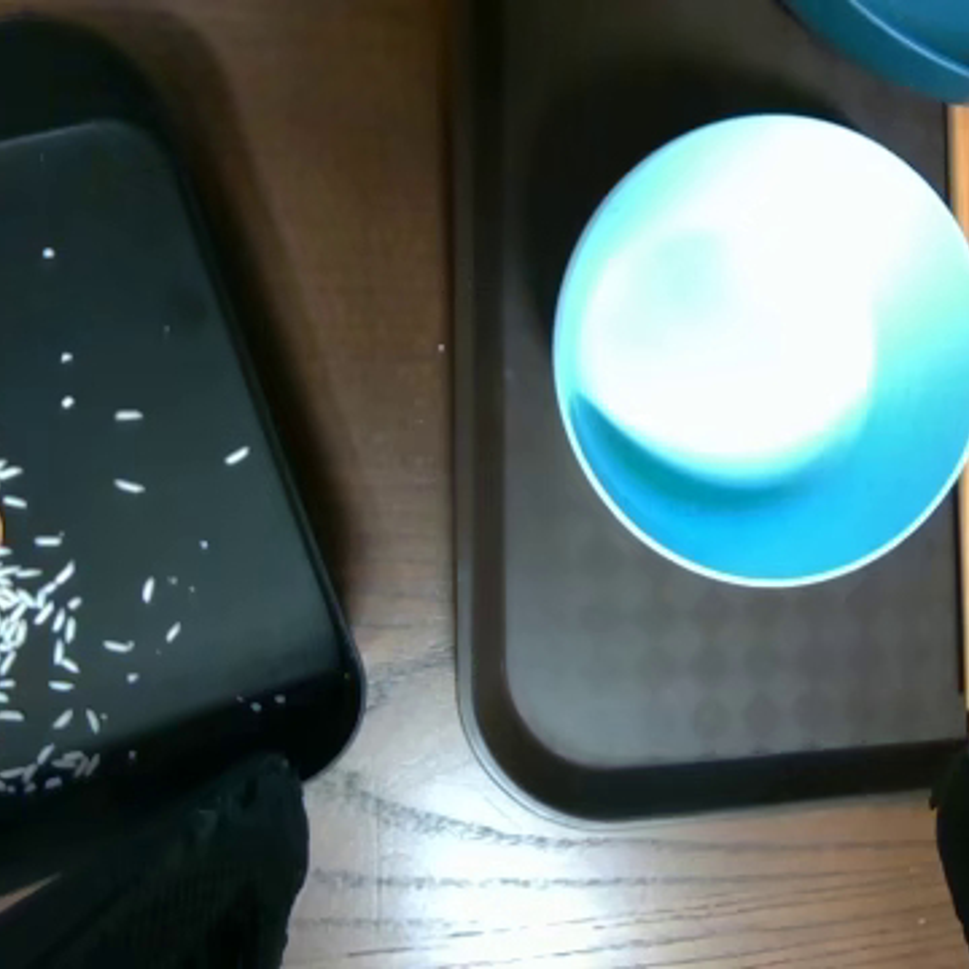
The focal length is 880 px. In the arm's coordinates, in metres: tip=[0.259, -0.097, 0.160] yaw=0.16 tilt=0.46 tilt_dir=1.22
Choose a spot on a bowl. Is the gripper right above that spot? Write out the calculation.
Bowl: pixel (773, 321)
Where the gripper would land: (479, 569)
Error right in the picture ≈ 0.089 m
Error up in the picture ≈ 0.074 m
Picture right, in the arm's axes = (cos(yaw), sin(yaw)) = (cos(0.16), sin(0.16)) = (0.987, 0.159)
Picture up, in the arm's axes = (-sin(yaw), cos(yaw)) = (-0.159, 0.987)
Move = error right × picture right + error up × picture up = 0.089 × (0.987, 0.159) + 0.074 × (-0.159, 0.987) = (0.076, 0.087) m
Goal = tip + move = (0.259, -0.097) + (0.076, 0.087) = (0.335, -0.010) m
Length of the move = √(0.076² + 0.087²) = 0.116 m
Lined up (within 0.02 m)? 0.116 ≥ 0.02, so no
